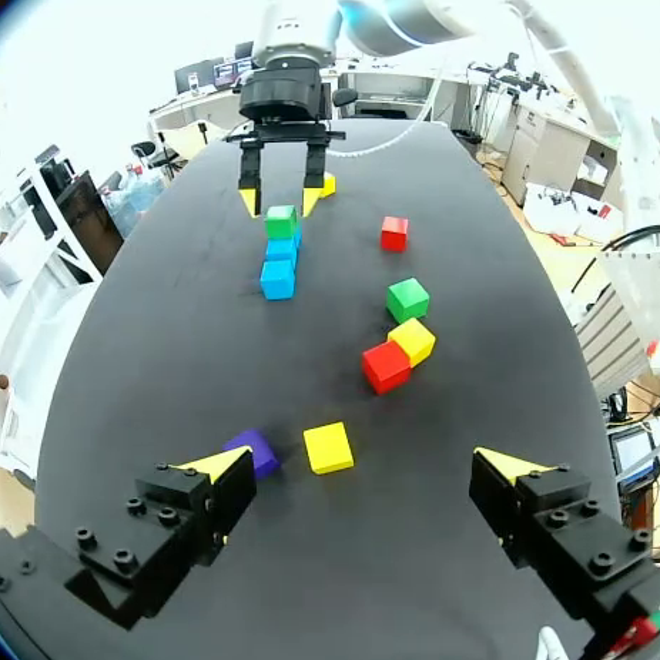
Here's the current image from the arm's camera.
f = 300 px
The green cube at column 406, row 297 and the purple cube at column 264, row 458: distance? 7.5 inches
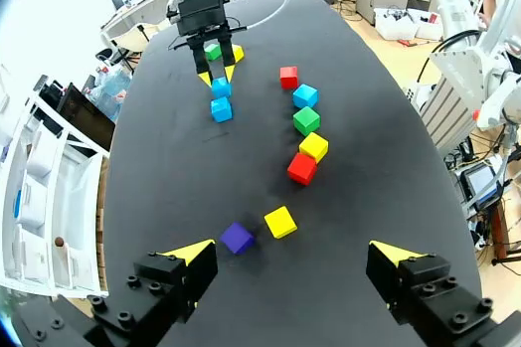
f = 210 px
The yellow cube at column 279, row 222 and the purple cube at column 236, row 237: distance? 2.4 inches
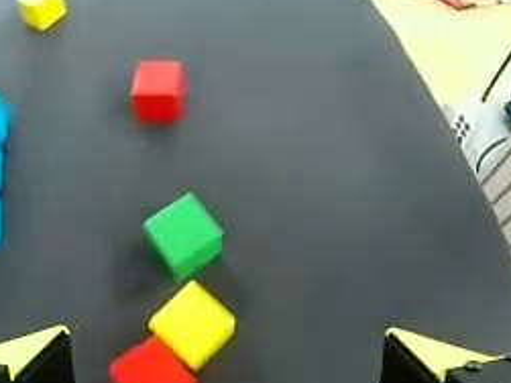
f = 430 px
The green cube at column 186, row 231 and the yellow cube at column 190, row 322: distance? 1.9 inches
